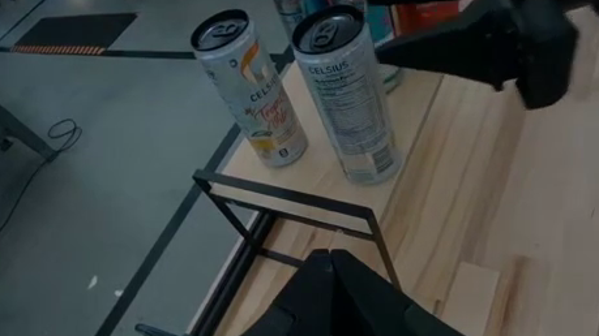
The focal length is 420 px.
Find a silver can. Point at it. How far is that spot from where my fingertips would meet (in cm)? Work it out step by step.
Where the fingertips would meet: at (333, 271), depth ≈ 11.0 cm
Silver can: at (234, 59), depth ≈ 34.4 cm
Forward = object depth - fingertip depth = 34.4 - 11.0 = 23.4 cm
Right of the fingertips ≈ -5.9 cm
Down from the fingertips ≈ -13.2 cm
Straight-line distance = √(forward² + right² + down²) = √(23.4² + (-5.9)² + (-13.2)²) = 27.5 cm
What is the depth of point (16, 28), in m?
4.062
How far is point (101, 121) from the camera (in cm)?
254.4
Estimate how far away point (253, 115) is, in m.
0.389
